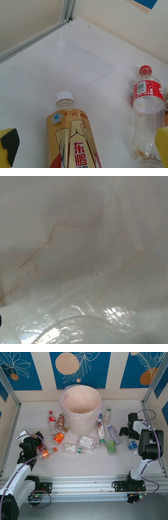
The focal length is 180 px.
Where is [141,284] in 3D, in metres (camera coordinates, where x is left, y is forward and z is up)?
(-0.033, 0.102, -0.015)

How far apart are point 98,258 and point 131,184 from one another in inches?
1.65

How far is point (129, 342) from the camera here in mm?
113

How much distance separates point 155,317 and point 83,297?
0.154 feet

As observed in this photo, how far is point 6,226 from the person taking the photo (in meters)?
0.089

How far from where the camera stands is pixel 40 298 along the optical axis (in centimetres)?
10.1

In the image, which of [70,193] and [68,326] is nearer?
[70,193]

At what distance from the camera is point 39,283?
0.324 ft

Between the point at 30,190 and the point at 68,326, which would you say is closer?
the point at 30,190

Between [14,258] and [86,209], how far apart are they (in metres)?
0.046

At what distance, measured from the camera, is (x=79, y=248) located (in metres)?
0.094

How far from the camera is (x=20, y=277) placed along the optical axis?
97mm

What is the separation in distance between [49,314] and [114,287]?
0.137 ft

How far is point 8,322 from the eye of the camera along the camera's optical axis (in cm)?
10.4

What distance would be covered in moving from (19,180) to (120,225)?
2.19 inches

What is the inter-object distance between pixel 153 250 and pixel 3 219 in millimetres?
83

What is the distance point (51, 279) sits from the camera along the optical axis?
98mm

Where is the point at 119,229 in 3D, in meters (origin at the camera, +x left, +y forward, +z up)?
(-0.019, 0.093, 0.016)

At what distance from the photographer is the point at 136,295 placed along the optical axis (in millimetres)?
104

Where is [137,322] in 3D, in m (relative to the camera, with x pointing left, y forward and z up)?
(-0.033, 0.109, -0.038)
